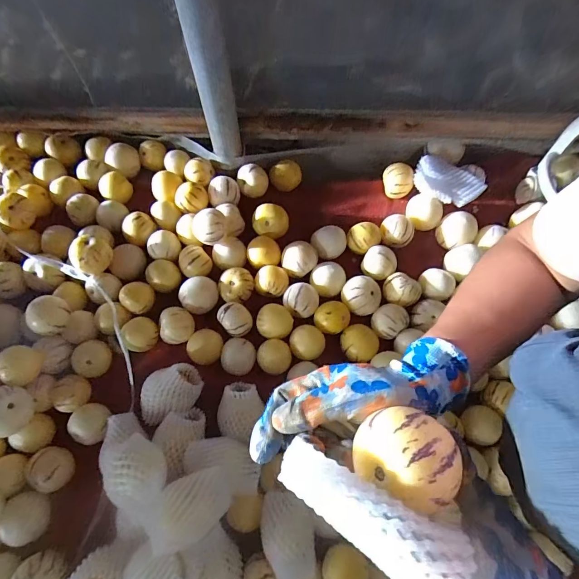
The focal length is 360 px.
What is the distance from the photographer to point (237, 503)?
44.1cm

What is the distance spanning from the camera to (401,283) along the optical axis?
551 mm

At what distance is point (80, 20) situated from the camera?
1.720 feet

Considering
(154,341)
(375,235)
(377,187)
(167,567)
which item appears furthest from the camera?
(377,187)

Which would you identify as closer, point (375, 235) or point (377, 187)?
point (375, 235)

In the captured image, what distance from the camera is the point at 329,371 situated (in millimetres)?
268

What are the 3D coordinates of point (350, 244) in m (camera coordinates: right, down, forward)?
(0.100, -0.073, 0.594)

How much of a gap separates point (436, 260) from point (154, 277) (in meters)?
0.471

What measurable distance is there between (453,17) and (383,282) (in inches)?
17.74

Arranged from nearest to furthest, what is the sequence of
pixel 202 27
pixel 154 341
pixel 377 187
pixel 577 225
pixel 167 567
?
pixel 577 225 < pixel 167 567 < pixel 202 27 < pixel 154 341 < pixel 377 187

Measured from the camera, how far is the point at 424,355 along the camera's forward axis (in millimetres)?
267

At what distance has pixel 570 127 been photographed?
581 millimetres

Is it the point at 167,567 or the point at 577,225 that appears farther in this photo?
the point at 167,567

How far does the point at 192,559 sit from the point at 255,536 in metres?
0.082

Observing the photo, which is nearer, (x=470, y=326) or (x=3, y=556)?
(x=470, y=326)

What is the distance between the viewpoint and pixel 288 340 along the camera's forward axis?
54.5cm

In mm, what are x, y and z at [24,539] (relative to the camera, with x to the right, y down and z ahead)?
(-341, 322, 431)

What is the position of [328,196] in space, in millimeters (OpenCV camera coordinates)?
(67, -165, 644)

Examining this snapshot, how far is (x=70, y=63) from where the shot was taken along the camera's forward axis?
521 mm

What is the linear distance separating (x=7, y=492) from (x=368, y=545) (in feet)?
1.640

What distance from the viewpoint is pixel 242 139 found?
0.636 metres

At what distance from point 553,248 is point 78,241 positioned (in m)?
0.561

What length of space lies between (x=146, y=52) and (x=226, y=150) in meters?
0.183
